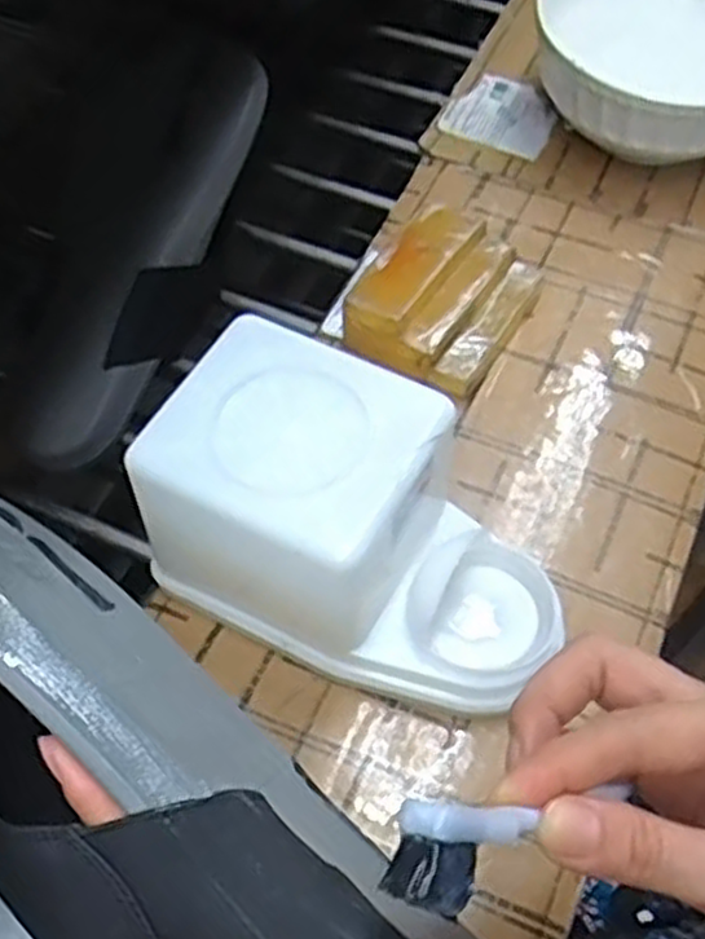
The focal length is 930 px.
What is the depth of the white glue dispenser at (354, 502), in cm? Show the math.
Edge pixels: (143, 427), (565, 638)
Real size ~ 20.7 cm
Size in the image = sqrt((565 - 143)**2 + (638 - 427)**2) = 472 px
Depth = focal length * real size / size in the image = 930 * 20.7 / 472 = 40.8 cm
